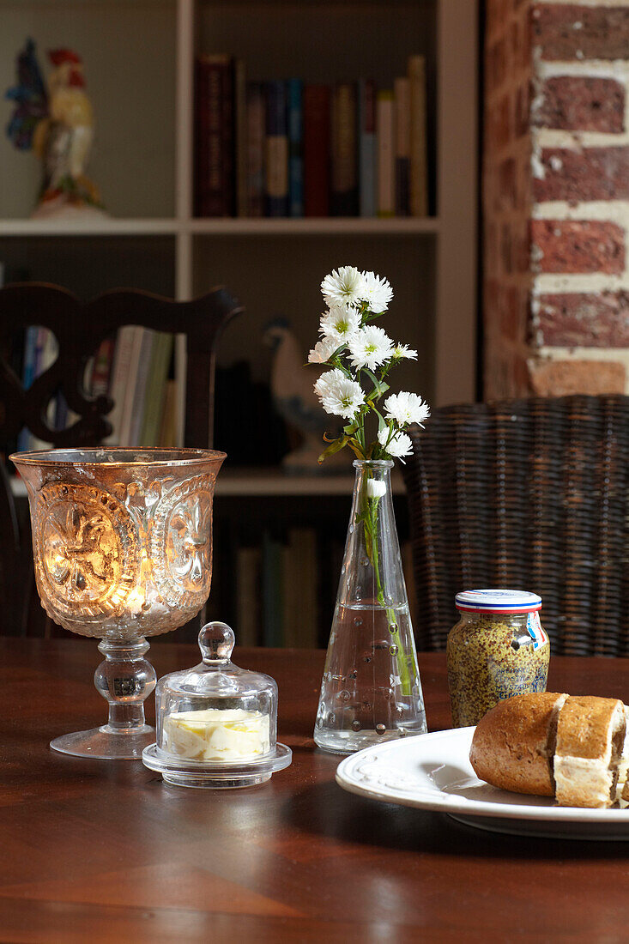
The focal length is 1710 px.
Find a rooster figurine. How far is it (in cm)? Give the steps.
Location: (56, 130)
Endpoints: (31, 39), (71, 215)
Apparent size = sqrt((71 - 31)^2 + (215 - 39)^2) = 180 px
True size: about 29.7 cm
Distance from the camera = focal length * true size / apparent size = 1710 * 29.7 / 180 = 282.1 cm
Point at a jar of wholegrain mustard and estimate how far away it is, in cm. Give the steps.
Location: (495, 651)
Endpoints: (465, 726), (517, 590)
Apparent size = sqrt((517 - 465)^2 + (726 - 590)^2) = 146 px
True size: about 9.9 cm
Distance from the camera = focal length * true size / apparent size = 1710 * 9.9 / 146 = 116.0 cm
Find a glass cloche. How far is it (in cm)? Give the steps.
Location: (216, 720)
Endpoints: (216, 622), (216, 786)
Apparent size = 786 - 622 = 164 px
True size: about 10.7 cm
Distance from the camera = focal length * true size / apparent size = 1710 * 10.7 / 164 = 111.6 cm
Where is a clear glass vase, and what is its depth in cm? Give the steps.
Location: (371, 630)
Endpoints: (365, 746), (374, 462)
Apparent size = sqrt((374 - 365)^2 + (746 - 462)^2) = 284 px
True size: about 19.7 cm
Distance from the camera = focal length * true size / apparent size = 1710 * 19.7 / 284 = 118.6 cm
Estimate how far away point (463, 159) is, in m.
2.625
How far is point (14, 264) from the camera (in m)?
2.988
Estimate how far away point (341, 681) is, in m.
1.184
